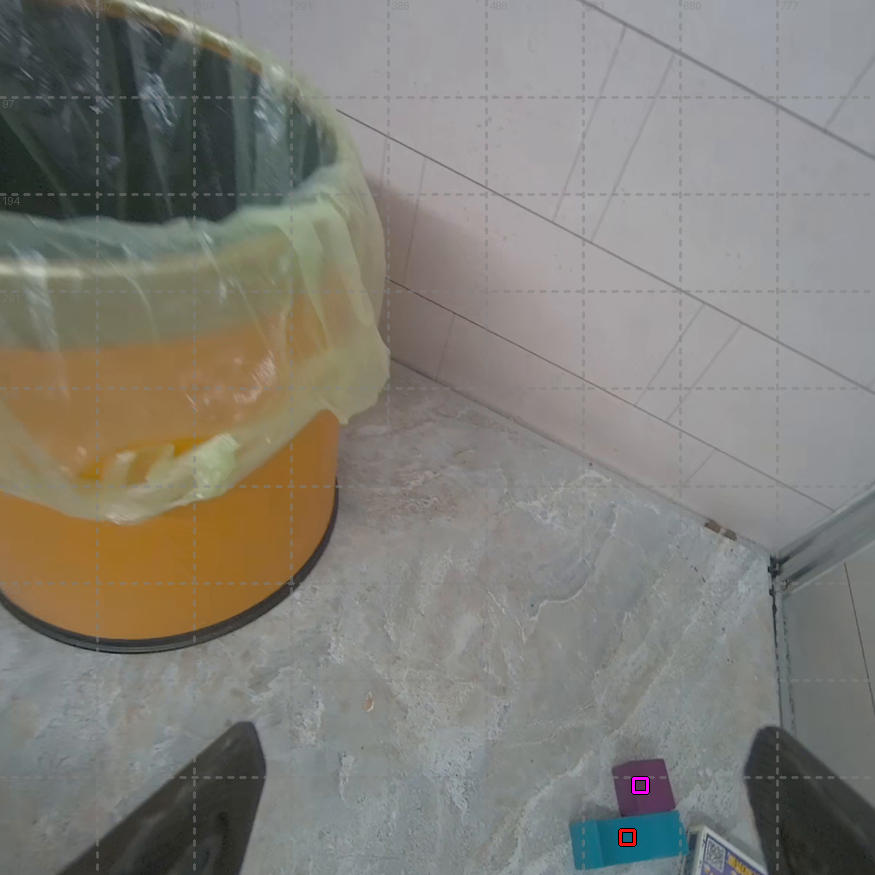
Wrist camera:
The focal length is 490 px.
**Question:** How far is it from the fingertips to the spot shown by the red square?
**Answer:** Around 319 mm, I'd say.

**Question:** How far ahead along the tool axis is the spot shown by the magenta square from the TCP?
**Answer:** Estimated 158 mm.

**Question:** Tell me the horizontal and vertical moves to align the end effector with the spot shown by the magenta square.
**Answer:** Shift 94 mm to the right and 264 mm down.

